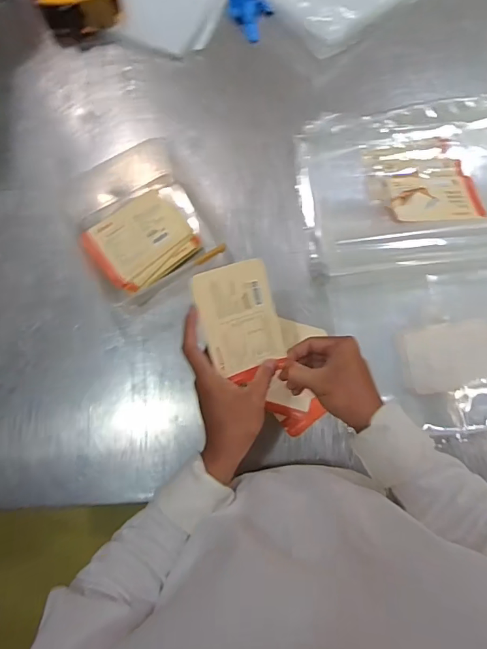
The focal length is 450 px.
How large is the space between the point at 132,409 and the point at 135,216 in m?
0.276

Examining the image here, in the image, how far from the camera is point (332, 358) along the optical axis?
0.473 metres

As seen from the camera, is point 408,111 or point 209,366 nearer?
point 209,366

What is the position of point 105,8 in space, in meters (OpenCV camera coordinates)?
(-0.222, -0.508, 0.722)

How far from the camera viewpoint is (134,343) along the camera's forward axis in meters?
0.630

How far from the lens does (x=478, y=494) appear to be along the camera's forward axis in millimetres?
418

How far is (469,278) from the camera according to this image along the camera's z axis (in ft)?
2.134

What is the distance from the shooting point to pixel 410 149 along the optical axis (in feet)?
2.233

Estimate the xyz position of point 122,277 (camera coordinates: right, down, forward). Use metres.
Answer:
(-0.171, -0.067, 0.632)

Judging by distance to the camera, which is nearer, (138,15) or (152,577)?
(152,577)

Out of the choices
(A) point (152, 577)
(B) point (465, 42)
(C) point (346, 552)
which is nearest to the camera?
(C) point (346, 552)

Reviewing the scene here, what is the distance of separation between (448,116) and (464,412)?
0.442 metres

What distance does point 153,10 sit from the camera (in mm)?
750

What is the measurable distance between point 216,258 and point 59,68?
0.407 meters

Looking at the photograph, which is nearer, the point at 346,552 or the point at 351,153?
the point at 346,552

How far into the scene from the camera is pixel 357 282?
2.127 feet

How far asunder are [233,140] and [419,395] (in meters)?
0.476

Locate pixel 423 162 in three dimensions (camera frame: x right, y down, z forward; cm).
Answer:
(27.1, -24.3, 67.6)

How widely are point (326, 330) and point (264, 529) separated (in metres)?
0.323

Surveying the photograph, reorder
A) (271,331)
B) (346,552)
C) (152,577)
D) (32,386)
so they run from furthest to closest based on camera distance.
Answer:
(32,386) > (271,331) > (152,577) > (346,552)

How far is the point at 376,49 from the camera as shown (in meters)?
0.726

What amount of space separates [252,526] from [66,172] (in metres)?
0.588

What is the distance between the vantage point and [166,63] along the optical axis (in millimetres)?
746
